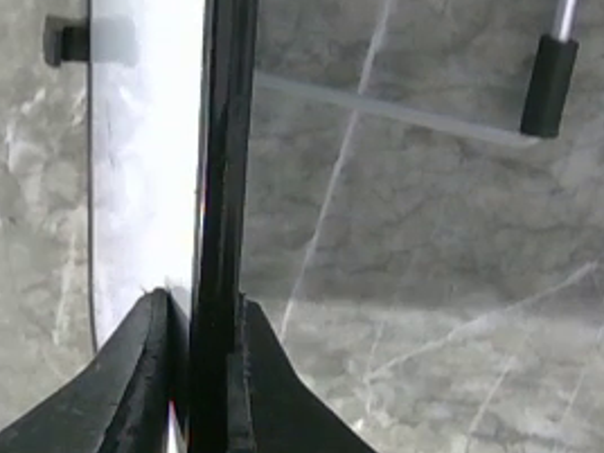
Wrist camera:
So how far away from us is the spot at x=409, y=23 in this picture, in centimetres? The camera is 26.4 cm from the spot at x=409, y=23.
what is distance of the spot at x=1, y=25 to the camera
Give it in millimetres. About 349 mm.
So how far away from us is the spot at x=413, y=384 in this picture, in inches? 12.1 in, roughly.
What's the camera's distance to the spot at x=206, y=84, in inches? I'd estimate 4.0 in.
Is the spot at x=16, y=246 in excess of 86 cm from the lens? no
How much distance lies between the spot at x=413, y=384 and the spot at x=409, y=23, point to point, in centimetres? roughly 12.2 cm
